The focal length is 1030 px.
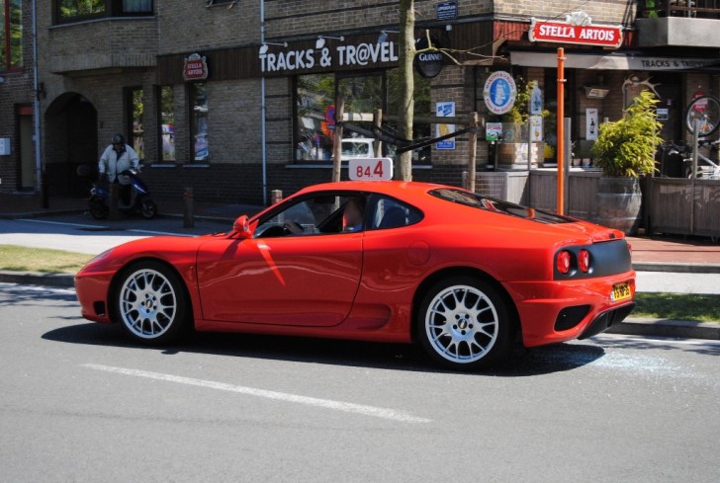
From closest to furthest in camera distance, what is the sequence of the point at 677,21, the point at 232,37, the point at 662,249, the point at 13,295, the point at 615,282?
the point at 615,282
the point at 13,295
the point at 662,249
the point at 677,21
the point at 232,37

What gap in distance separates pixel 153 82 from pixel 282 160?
16.6 feet

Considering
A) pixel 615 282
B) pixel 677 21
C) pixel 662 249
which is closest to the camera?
pixel 615 282

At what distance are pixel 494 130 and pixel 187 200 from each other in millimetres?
5918

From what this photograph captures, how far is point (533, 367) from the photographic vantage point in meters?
7.70

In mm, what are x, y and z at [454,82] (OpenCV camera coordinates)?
(1778, -2998, 19359)

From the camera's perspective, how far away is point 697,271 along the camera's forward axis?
1335cm

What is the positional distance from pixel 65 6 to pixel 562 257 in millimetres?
23453

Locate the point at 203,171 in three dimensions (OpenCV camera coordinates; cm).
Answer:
(-381, -171, 2502)

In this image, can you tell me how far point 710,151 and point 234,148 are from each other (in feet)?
34.9

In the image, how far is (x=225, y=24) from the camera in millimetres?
24078

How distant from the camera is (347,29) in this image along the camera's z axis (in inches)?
840

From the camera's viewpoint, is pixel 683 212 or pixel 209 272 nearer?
pixel 209 272

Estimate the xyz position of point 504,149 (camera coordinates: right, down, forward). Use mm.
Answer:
(2713, -1722, 19250)

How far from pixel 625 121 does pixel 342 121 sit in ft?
18.8

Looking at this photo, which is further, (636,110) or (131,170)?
(131,170)

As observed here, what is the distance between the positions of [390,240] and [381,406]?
5.12 feet

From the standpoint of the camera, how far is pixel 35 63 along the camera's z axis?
28734mm

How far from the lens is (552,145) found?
20.2 m

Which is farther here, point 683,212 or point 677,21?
point 677,21

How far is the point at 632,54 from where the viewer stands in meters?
20.2

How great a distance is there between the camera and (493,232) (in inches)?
291

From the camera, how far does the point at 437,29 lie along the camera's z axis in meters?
19.5
